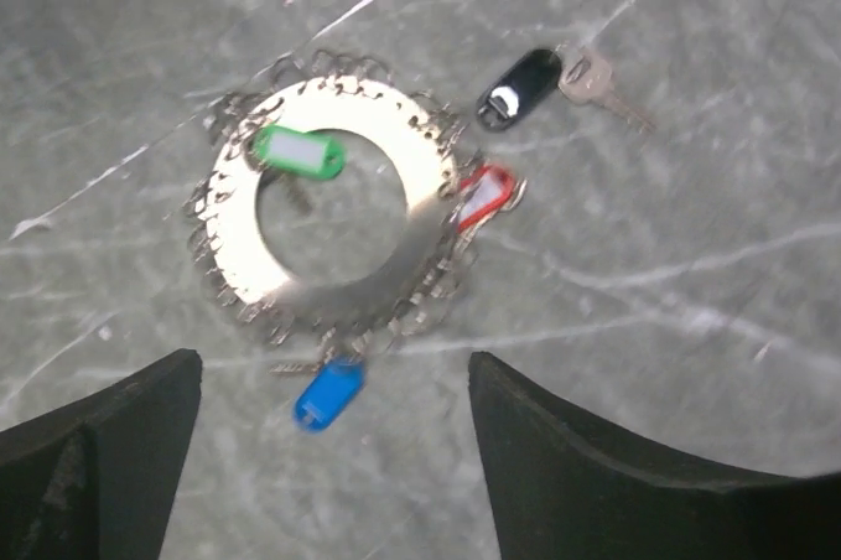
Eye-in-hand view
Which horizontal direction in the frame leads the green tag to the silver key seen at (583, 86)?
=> Right.
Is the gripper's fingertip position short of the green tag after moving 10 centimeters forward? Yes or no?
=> Yes.
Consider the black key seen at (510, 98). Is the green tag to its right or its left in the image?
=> Left.
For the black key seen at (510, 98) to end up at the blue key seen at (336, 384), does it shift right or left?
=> Left.
